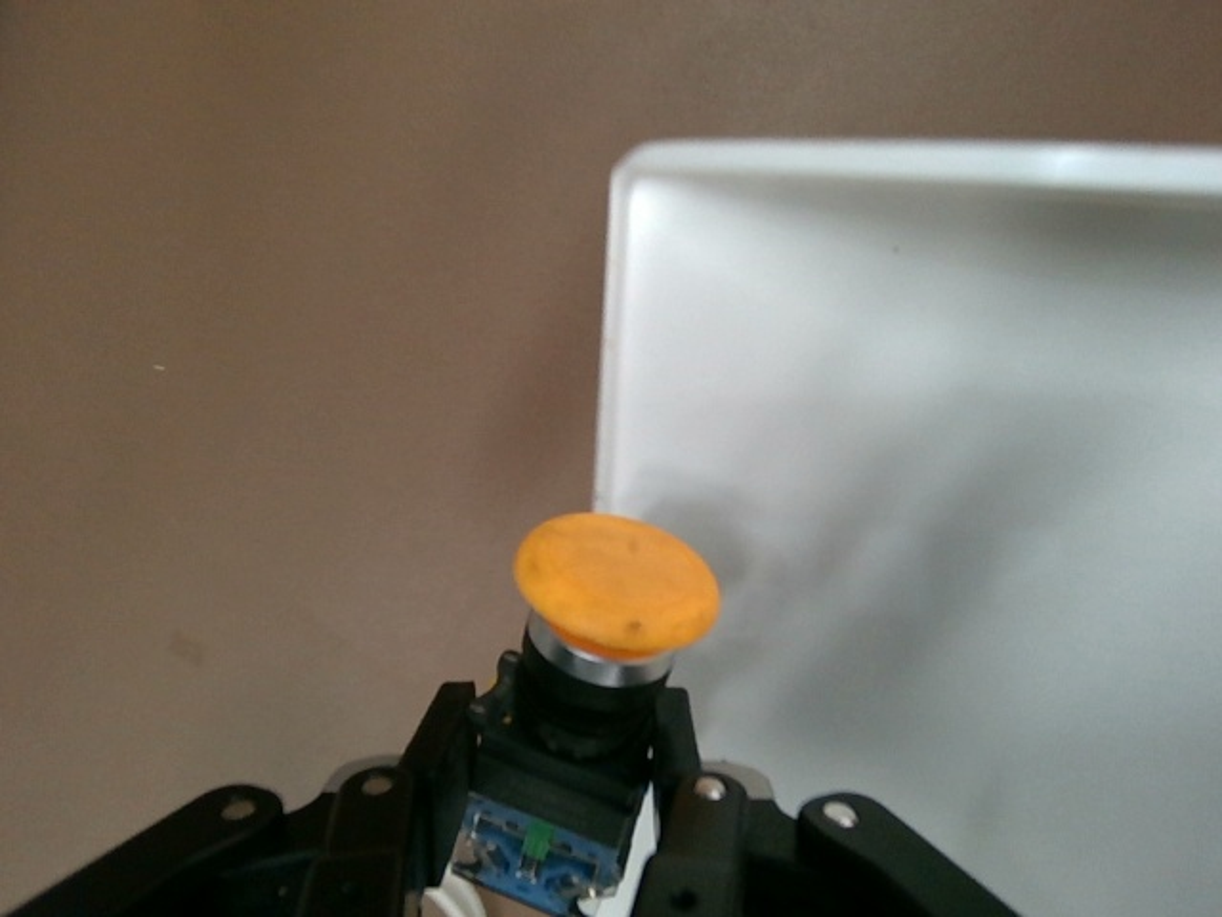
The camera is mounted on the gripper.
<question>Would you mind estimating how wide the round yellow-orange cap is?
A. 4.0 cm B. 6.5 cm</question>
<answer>A. 4.0 cm</answer>
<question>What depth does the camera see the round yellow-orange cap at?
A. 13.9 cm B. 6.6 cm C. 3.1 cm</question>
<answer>A. 13.9 cm</answer>
